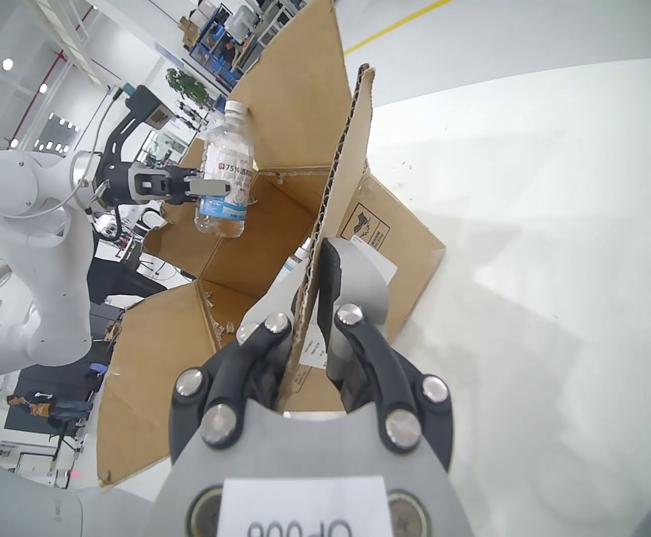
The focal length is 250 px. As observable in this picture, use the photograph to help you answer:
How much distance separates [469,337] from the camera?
24.1 cm

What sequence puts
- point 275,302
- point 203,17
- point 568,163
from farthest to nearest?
1. point 203,17
2. point 568,163
3. point 275,302

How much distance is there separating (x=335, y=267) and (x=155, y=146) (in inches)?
265.59

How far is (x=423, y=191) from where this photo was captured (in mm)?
355

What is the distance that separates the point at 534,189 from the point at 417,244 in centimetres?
14.9

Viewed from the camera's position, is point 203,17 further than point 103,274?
Yes

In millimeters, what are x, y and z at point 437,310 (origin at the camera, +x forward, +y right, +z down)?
(276, 144, 57)

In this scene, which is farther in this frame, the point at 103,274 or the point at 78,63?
the point at 78,63

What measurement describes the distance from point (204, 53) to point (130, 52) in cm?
196.9

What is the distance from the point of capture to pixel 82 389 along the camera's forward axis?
3.738 metres

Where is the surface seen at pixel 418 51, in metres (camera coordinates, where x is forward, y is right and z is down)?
(1.779, 0.836, -1.645)

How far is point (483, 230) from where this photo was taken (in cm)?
27.0

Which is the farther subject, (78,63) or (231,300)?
(78,63)

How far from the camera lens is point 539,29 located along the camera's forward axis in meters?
1.084

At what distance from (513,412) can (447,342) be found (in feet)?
0.264

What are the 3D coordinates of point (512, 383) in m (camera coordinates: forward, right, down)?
(0.201, 0.177, 0.106)

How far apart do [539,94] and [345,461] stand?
0.435 m

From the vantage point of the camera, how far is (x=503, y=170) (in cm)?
27.7

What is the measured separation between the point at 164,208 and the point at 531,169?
1.654 feet

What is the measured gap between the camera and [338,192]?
0.399 ft

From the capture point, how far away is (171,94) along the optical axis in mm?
5422

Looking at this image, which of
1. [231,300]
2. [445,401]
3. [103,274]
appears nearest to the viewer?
[445,401]

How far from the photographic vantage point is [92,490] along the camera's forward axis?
1.291ft
